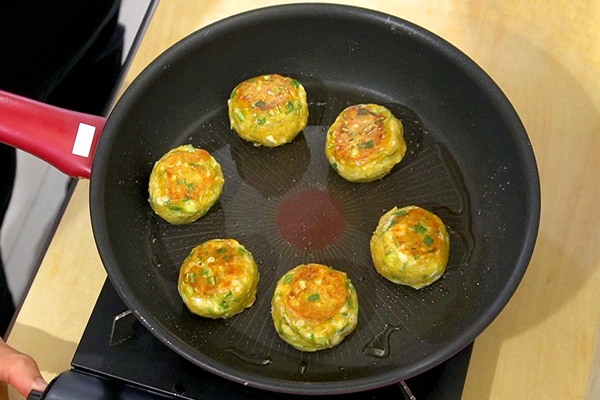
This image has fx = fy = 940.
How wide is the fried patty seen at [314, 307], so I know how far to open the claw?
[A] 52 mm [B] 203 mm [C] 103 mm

A

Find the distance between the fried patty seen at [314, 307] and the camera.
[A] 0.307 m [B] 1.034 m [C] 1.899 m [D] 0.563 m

D

